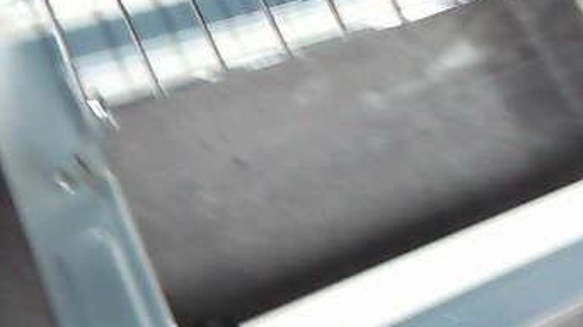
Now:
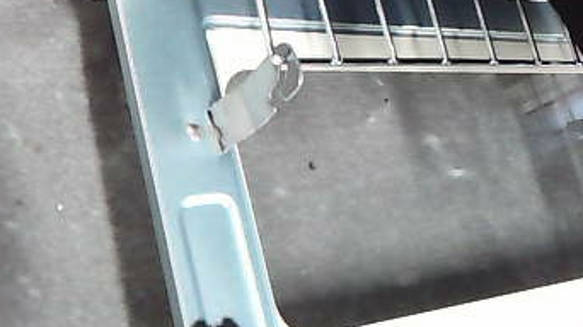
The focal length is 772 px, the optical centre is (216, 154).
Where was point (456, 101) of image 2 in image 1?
[397, 50]
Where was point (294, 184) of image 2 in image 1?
[222, 186]
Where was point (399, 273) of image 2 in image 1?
[347, 238]
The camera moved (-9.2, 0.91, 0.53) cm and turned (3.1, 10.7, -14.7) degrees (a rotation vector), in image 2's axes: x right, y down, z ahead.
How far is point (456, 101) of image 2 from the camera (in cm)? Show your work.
Match in image 1: (397, 50)
Lens distortion: small
Corrected for the turn = (397, 50) rotated by (-3.1, -10.7, 14.7) degrees = (265, 124)
Shift in x = 265 - 456 = -191 px
Pixels from centre = 265 - 216 = 49 px
Depth = (focal length * move right - pixels from centre * move ahead) / shift = (772 * (-9.2) - 49 * 0.53) / (-191) = (-7102.4 - 25.97) / (-191) = -7128.37 / (-191) = 37.3 cm
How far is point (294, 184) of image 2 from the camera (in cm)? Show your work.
Match in image 1: (222, 186)
Lens distortion: small
Corrected for the turn = (222, 186) rotated by (-3.1, -10.7, 14.7) degrees = (64, 210)
Shift in x = 64 - 294 = -230 px
Pixels from centre = 64 - 216 = -152 px
Depth = (focal length * move right - pixels from centre * move ahead) / shift = (772 * (-9.2) - (-152) * 0.53) / (-230) = (-7102.4 - (-80.56)) / (-230) = -7021.84 / (-230) = 30.5 cm
